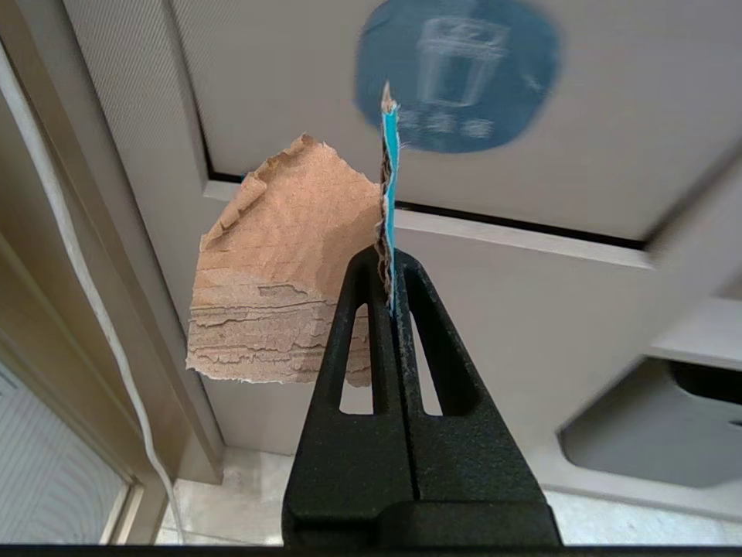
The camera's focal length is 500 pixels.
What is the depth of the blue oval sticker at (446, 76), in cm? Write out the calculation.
True size ≈ 10.0 cm
Edge pixels: (357, 76), (555, 76)
Size in the image = 555 - 357 = 198 px
Depth = focal length · true size / size in the image = 500 · 10.0 / 198 = 25.3 cm
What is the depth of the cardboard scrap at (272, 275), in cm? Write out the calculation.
True size ≈ 7.7 cm
Edge pixels: (228, 378), (328, 146)
Size in the image = √((328 - 228)² + (378 - 146)²) = 253 px
Depth = focal length · true size / size in the image = 500 · 7.7 / 253 = 15.2 cm
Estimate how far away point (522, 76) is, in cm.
25.0
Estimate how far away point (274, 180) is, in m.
0.155
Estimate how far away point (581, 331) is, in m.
0.425
